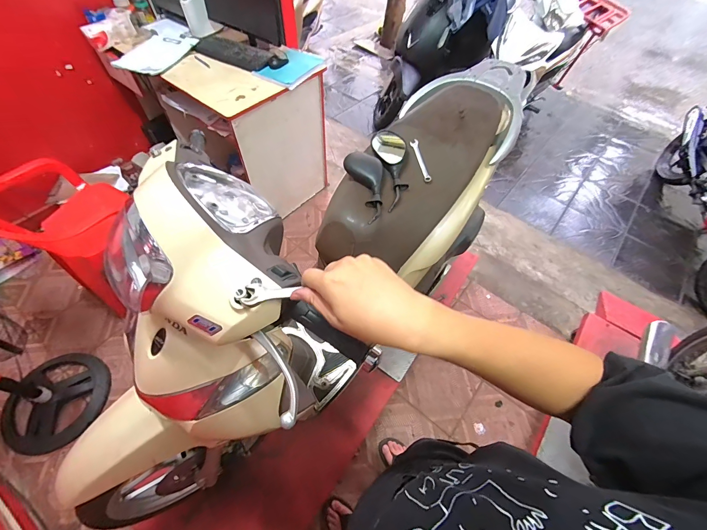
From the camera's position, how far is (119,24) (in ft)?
4.778

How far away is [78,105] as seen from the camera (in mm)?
1638

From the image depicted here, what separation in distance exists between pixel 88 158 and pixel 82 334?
1026 mm

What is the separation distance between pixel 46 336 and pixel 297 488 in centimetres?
132.6

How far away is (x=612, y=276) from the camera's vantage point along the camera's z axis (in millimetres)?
1797

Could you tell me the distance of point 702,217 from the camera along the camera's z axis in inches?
77.47

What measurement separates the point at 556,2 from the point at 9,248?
316.2cm

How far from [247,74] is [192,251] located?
127.1cm

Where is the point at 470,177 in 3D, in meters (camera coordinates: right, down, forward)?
(0.353, -0.263, 0.962)

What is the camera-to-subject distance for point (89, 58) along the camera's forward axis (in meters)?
1.551

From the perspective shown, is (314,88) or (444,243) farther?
(314,88)

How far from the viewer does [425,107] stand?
1.024 meters

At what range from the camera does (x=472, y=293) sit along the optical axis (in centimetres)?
169.0

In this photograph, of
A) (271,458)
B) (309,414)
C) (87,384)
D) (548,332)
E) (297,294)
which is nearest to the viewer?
(297,294)

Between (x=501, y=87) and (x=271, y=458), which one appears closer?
(x=501, y=87)

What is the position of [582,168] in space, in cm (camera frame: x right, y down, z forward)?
(168.0, -70.6, 234.1)

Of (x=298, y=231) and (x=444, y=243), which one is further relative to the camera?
(x=298, y=231)

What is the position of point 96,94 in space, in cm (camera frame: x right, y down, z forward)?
(-133.5, -88.7, 165.5)

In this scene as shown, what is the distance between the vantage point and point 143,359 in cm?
54.8

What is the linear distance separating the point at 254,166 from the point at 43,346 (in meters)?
1.231

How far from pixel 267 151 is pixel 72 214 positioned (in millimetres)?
851

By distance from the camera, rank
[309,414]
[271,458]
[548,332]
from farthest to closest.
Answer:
1. [548,332]
2. [271,458]
3. [309,414]

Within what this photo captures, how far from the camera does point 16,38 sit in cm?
136.8
